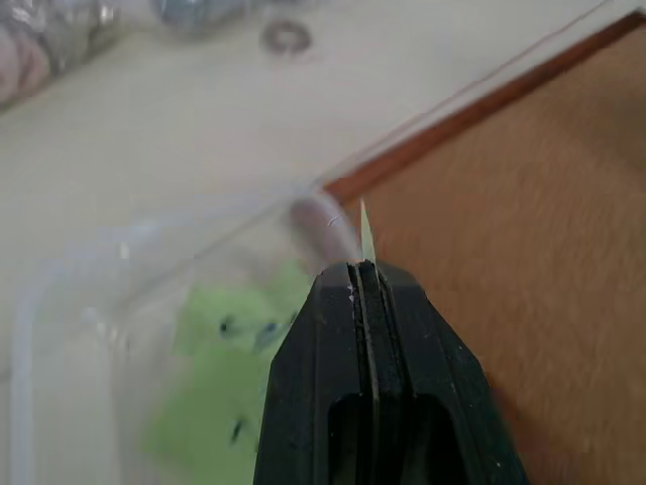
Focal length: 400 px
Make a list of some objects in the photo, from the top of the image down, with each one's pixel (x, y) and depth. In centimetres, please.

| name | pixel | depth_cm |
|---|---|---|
| metal washer | [283, 36] | 37.6 |
| clear plastic bag | [40, 40] | 30.3 |
| brown wooden board | [522, 218] | 25.4 |

